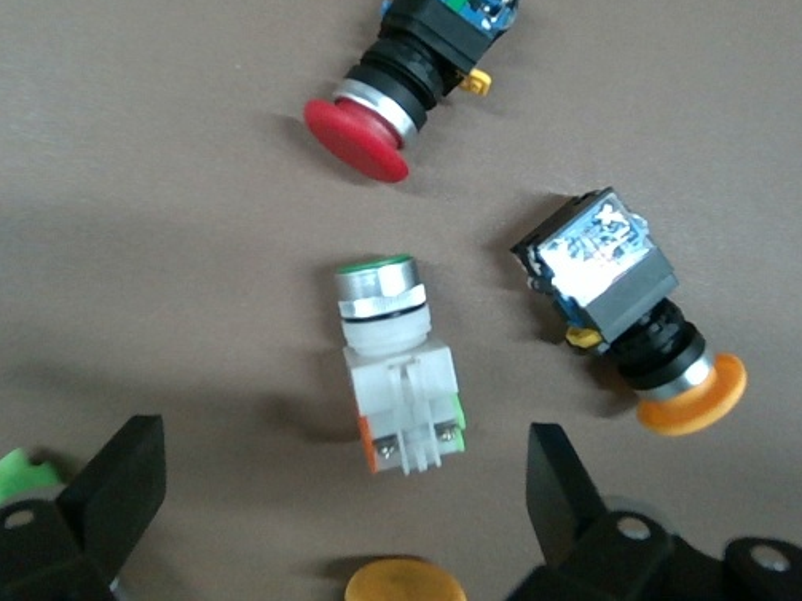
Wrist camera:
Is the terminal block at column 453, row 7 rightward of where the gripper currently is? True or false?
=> True.
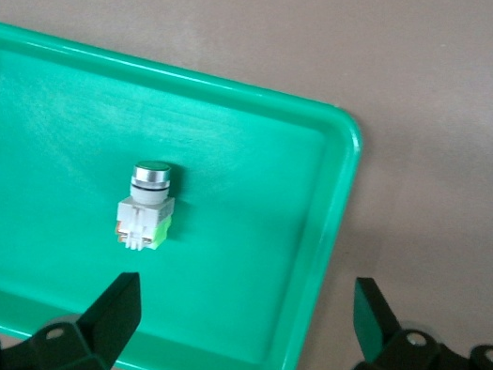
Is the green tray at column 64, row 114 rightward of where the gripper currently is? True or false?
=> False.
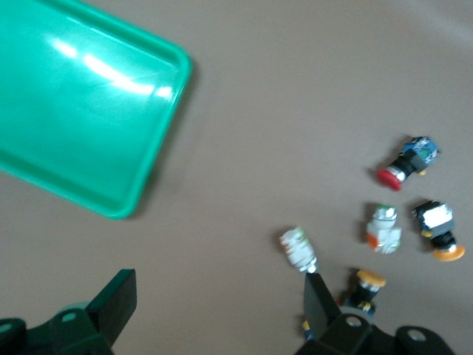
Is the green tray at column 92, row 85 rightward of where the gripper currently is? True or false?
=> False.
